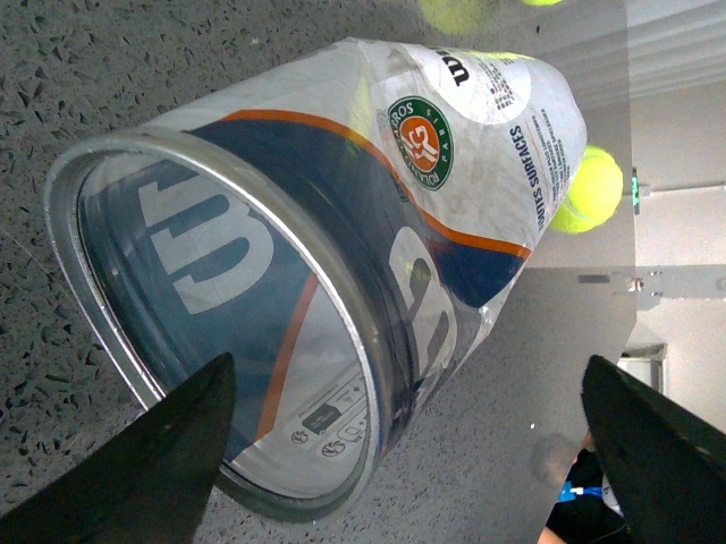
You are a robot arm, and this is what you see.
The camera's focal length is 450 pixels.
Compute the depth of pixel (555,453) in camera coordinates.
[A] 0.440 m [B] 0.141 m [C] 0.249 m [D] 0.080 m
A
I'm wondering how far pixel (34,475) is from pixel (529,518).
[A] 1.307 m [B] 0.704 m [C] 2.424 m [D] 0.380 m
D
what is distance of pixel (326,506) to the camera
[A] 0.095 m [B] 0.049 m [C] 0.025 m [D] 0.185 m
A
